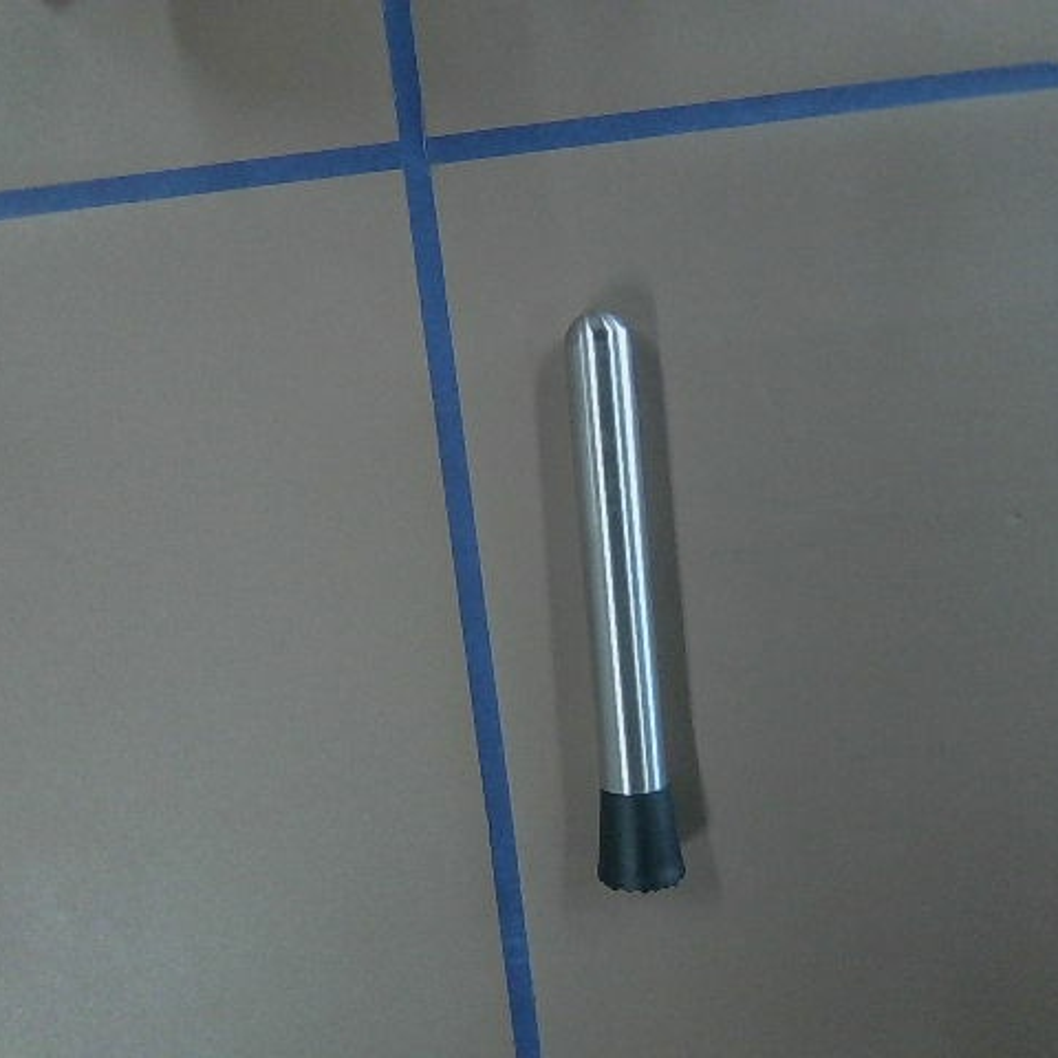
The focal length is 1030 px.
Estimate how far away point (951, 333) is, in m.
0.378
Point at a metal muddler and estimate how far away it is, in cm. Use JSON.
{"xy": [640, 854], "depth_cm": 37.3}
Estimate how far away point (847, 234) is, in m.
0.375
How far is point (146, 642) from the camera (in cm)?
39.0
